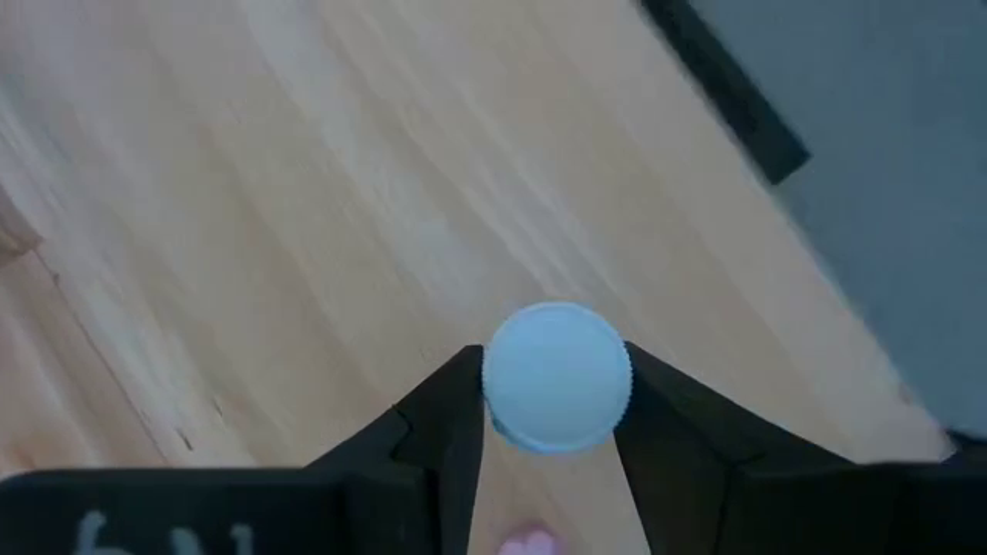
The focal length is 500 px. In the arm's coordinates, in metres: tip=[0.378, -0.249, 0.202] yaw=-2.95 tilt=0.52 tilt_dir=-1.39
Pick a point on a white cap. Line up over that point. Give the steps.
White cap: pixel (557, 359)
Going straight down, the gripper lands at: (550, 365)
Offset right in the picture ≈ -0.001 m
Offset up in the picture ≈ 0.001 m
Picture right, in the arm's axes = (cos(yaw), sin(yaw)) = (cos(-2.95), sin(-2.95)) = (-0.982, -0.190)
Picture up, in the arm's axes = (-sin(yaw), cos(yaw)) = (0.190, -0.982)
Move = offset right × picture right + offset up × picture up = -0.001 × (-0.982, -0.190) + 0.001 × (0.190, -0.982) = (0.001, -0.001) m
Goal = tip + move = (0.378, -0.249) + (0.001, -0.001) = (0.379, -0.250) m
Length of the move = √(0.001² + (-0.001)²) = 0.001 m
Already lined up (within 0.02 m)? 0.001 < 0.02, so yes
